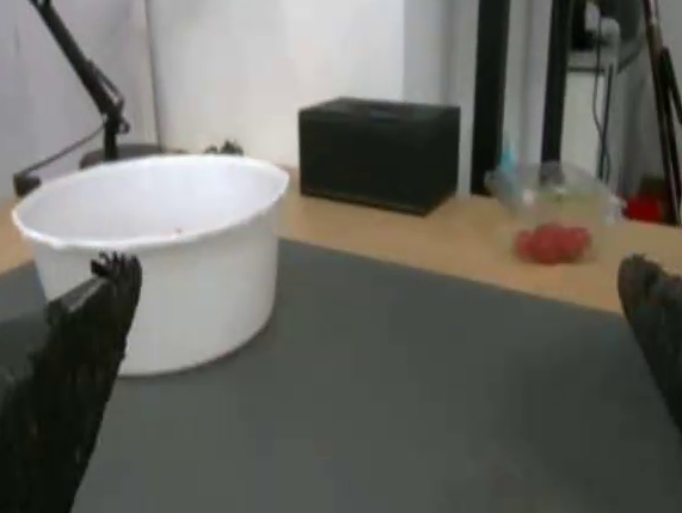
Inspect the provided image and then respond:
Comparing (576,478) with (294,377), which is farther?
(294,377)

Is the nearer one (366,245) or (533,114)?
(366,245)

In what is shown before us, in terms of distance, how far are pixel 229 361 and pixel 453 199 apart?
46.5cm

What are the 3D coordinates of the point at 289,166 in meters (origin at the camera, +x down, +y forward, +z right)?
(-0.118, 1.018, -0.091)

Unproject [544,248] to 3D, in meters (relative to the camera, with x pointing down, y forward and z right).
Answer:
(-0.007, 0.636, 0.221)

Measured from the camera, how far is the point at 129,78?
3.752 feet

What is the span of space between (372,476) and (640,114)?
2857mm

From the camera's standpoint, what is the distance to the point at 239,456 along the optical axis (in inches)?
14.97

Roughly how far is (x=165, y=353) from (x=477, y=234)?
1.365 feet

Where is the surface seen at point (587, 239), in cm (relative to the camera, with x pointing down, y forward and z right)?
(-1.4, 63.2, 26.6)

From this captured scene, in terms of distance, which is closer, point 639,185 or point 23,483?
point 23,483

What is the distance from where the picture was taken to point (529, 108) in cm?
151.0

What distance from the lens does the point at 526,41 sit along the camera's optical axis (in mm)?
1447

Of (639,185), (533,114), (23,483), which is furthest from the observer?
(639,185)

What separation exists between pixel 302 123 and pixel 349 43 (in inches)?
6.13

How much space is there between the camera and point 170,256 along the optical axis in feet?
1.357

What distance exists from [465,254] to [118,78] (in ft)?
2.643

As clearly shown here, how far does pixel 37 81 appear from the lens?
50.66 inches

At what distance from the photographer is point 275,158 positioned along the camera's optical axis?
105.0cm

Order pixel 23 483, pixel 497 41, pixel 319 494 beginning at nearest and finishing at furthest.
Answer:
pixel 23 483 → pixel 319 494 → pixel 497 41

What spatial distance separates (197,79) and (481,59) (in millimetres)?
526

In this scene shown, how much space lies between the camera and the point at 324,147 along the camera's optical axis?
0.828 m

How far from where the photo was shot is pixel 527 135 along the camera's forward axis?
4.982 feet
